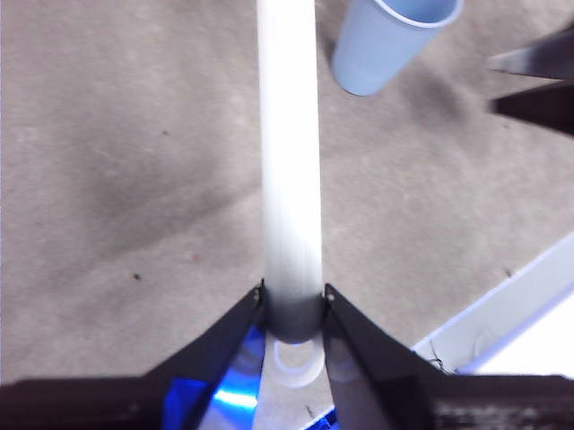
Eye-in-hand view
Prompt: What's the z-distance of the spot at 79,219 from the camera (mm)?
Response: 297

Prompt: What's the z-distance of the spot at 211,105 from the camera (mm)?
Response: 355

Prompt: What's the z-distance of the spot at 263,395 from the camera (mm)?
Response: 287

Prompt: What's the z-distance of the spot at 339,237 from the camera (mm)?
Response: 342

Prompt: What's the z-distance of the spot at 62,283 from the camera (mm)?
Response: 280

